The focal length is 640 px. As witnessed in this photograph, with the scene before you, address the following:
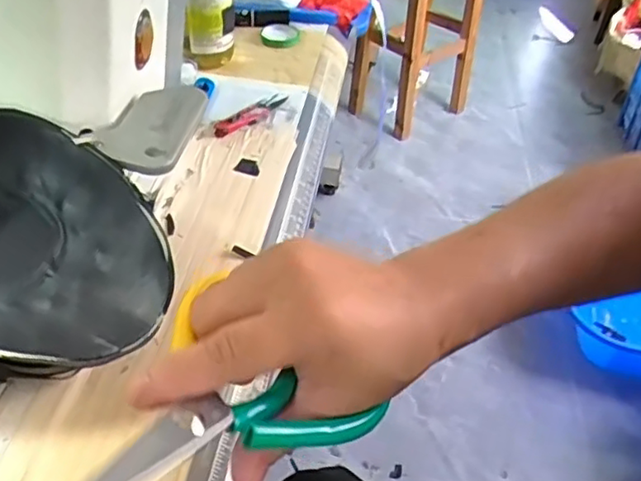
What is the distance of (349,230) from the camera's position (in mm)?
1740

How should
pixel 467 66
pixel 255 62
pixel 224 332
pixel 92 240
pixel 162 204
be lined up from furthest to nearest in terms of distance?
pixel 467 66 → pixel 255 62 → pixel 162 204 → pixel 92 240 → pixel 224 332

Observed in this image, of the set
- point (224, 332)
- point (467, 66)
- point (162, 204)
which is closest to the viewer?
point (224, 332)

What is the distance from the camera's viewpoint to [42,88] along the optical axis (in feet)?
1.40

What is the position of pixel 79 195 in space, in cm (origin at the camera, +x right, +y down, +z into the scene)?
(-15.7, -2.9, 41.3)

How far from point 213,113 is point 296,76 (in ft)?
0.35

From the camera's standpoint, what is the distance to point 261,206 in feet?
1.77

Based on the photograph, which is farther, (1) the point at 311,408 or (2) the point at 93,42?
(2) the point at 93,42

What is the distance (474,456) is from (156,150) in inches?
38.27

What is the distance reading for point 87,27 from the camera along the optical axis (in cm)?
41.0

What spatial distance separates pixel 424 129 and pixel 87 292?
6.073 feet

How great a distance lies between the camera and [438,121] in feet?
7.07

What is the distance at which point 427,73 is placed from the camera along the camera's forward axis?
2.10 meters

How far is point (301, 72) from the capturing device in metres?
0.72

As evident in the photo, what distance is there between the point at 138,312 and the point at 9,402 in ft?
0.32

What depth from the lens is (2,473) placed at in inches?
14.17

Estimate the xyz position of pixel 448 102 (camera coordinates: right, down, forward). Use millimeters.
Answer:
(477, -515, 2403)

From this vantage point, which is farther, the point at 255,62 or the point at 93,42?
the point at 255,62

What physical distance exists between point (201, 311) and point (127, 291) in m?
0.13

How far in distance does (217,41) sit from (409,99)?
142.5cm

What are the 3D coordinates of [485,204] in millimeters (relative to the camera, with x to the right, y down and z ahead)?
(510, -111, 1993)

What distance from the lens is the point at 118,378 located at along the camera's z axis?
409 mm

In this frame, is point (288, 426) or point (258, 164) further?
point (258, 164)
